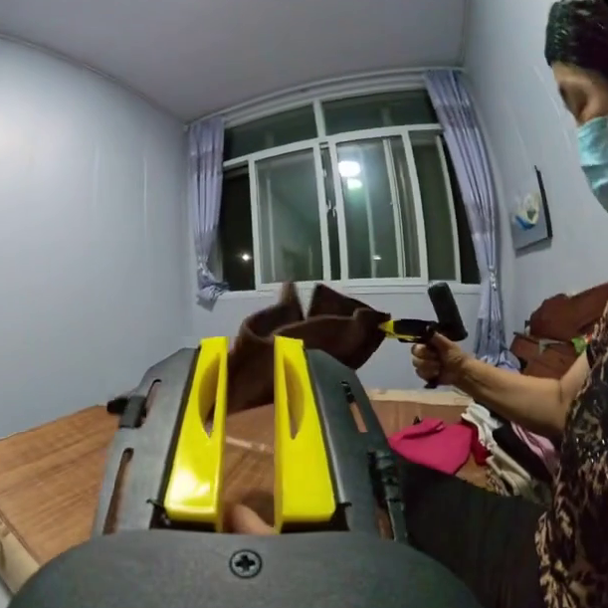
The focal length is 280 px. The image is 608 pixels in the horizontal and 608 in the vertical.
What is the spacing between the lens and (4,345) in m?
1.123

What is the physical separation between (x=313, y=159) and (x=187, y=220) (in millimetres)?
1638

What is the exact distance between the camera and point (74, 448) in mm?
815

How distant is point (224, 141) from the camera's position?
3199mm

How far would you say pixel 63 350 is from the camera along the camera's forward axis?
62.42 inches

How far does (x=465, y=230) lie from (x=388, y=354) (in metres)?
1.474

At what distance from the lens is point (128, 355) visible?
2.235m

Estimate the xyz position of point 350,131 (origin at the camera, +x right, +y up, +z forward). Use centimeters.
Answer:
(58.6, 190.6, 284.9)

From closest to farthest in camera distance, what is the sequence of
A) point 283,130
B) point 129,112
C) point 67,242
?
point 67,242 → point 129,112 → point 283,130

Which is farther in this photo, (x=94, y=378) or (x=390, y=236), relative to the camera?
(x=390, y=236)

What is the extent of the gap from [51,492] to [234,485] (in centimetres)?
65.6

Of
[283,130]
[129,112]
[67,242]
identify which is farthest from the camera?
[283,130]

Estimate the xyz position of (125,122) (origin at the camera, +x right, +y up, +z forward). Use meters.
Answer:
(-1.668, 1.935, 2.156)

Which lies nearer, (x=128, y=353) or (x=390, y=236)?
(x=128, y=353)

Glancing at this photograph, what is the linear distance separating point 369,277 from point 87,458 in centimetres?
272.8

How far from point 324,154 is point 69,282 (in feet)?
9.309

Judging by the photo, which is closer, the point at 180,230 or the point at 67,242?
the point at 67,242

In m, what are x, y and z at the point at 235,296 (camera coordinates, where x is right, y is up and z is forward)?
(-0.776, 0.099, 3.131)

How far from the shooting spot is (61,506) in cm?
48.1

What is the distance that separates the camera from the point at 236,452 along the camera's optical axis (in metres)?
1.004

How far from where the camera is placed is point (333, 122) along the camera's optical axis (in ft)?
9.484

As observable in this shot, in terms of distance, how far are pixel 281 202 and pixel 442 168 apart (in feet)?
5.892

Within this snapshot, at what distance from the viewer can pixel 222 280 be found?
3250 millimetres
